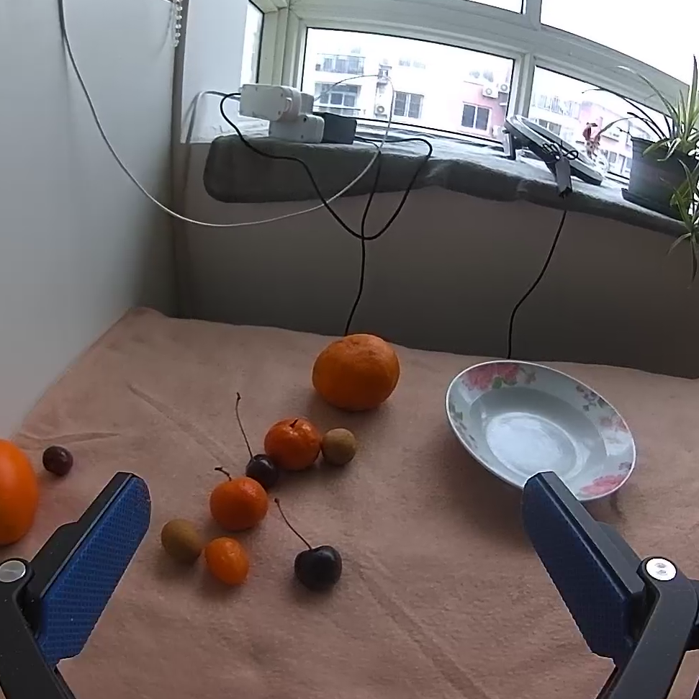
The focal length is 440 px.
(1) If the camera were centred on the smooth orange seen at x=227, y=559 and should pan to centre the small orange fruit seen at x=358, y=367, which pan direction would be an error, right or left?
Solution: Left
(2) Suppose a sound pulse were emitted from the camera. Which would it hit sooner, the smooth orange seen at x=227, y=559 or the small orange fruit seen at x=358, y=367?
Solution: The smooth orange
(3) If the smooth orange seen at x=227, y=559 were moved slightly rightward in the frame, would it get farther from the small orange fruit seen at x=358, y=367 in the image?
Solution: No
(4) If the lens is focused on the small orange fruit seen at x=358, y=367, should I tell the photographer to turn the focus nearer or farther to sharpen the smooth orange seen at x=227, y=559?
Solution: Nearer
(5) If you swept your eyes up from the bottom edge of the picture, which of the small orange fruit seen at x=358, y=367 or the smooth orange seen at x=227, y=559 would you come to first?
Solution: The smooth orange
